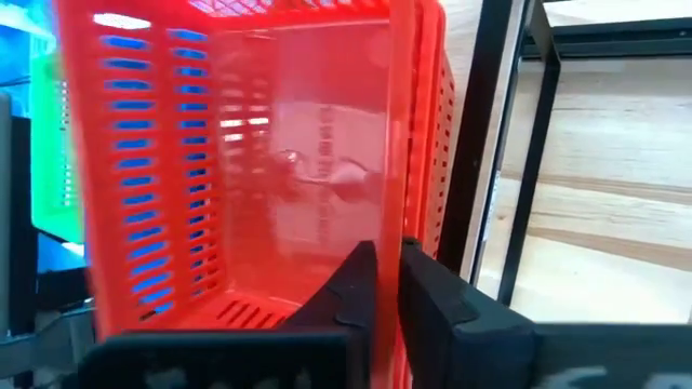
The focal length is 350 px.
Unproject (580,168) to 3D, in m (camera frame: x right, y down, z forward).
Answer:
(0.176, -0.021, 0.269)

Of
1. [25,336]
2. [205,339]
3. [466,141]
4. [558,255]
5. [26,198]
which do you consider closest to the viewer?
[205,339]

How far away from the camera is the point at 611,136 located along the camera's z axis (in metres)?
0.257

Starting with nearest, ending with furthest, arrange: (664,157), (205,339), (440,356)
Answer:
(205,339)
(440,356)
(664,157)

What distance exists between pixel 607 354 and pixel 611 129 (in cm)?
28.4

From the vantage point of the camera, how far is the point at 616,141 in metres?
0.255

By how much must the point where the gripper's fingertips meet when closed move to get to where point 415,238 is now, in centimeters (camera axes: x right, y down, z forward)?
(0.8, -0.6, -0.4)

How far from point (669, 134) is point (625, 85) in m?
0.044

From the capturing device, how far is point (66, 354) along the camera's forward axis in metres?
0.391

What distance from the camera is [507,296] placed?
29.9cm

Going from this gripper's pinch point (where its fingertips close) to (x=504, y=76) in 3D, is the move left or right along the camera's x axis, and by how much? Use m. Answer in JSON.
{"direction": "right", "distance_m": 0.051}

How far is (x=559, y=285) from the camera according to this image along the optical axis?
279 mm

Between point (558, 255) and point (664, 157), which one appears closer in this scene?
point (664, 157)

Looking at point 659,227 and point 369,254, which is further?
point 659,227

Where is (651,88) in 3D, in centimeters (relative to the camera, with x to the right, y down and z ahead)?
(20.9, -7.6, 24.3)

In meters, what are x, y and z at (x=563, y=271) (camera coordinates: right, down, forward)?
(0.168, 0.061, 0.277)

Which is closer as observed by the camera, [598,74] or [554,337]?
[554,337]

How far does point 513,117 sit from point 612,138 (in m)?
0.072

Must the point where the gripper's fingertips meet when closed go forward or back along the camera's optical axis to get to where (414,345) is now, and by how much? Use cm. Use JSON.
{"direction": "back", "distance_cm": 2.8}

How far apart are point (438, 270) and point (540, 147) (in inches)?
9.65

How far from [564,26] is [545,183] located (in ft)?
0.383

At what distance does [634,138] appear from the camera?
25.0cm

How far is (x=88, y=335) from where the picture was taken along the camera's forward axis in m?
0.405

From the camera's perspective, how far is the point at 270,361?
0.115 ft

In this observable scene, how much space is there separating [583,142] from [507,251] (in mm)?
104

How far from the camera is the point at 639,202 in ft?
0.820

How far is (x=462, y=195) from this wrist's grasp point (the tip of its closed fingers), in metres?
0.049
